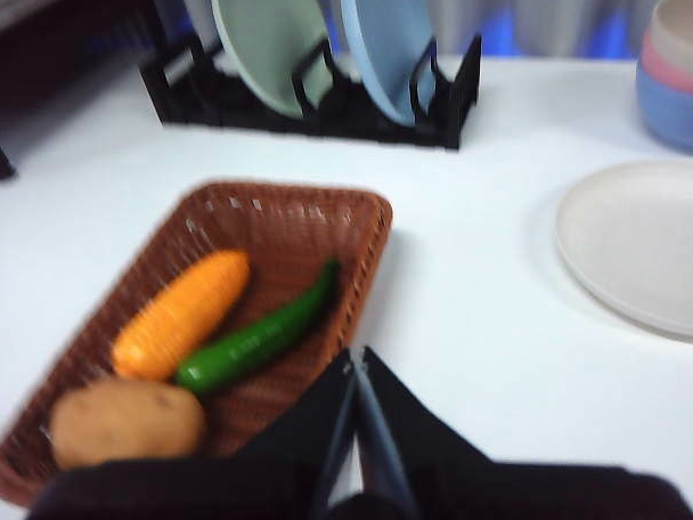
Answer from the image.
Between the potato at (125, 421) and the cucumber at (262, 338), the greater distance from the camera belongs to the cucumber.
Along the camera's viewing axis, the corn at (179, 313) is 37.6 centimeters out.
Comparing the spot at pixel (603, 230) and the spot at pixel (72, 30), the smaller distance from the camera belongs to the spot at pixel (603, 230).
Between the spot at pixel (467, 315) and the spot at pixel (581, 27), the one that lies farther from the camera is the spot at pixel (581, 27).
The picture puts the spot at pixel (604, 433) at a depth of 33.1 centimeters.
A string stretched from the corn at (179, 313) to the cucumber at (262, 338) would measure 6.3 centimeters.
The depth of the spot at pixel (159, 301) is 38.7 centimeters.
